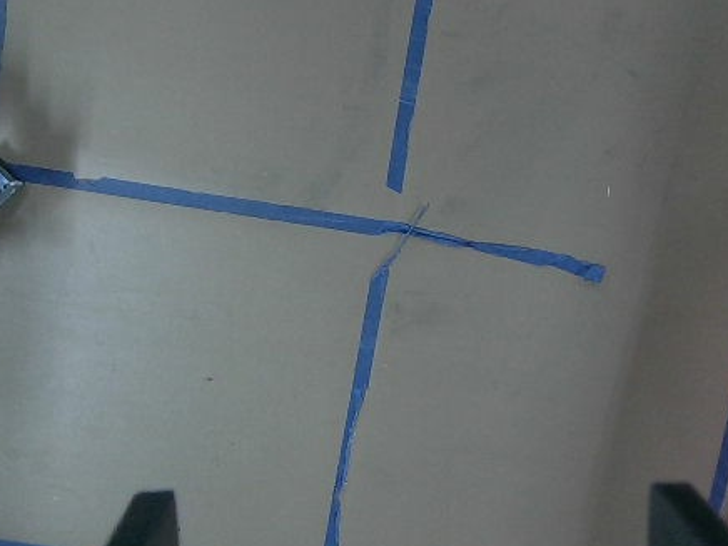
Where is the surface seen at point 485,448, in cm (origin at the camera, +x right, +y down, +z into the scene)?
(7.5, 10.8, 48.8)

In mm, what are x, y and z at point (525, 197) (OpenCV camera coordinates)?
(96, -45, 461)

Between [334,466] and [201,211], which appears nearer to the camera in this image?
[201,211]

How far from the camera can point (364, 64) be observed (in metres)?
0.445

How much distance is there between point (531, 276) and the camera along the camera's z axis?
470 mm

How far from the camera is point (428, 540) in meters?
0.497

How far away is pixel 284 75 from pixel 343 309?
0.143 meters

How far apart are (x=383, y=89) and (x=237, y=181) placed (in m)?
0.101

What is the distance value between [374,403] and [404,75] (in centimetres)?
19.8

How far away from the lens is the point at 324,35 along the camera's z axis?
44.1 cm

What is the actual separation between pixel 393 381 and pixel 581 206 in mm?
155

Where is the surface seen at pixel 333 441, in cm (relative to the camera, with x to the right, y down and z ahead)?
(-1.9, 10.3, 48.3)

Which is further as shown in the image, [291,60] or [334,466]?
[334,466]

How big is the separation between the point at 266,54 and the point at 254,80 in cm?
1.7

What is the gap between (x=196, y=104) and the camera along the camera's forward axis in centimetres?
44.6

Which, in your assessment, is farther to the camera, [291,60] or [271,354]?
[271,354]

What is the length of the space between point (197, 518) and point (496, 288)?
9.16 inches

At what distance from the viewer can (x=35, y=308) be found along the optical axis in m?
0.462

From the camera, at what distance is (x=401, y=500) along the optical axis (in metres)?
0.491

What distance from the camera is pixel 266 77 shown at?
0.444 m

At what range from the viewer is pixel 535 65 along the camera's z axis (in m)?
0.448
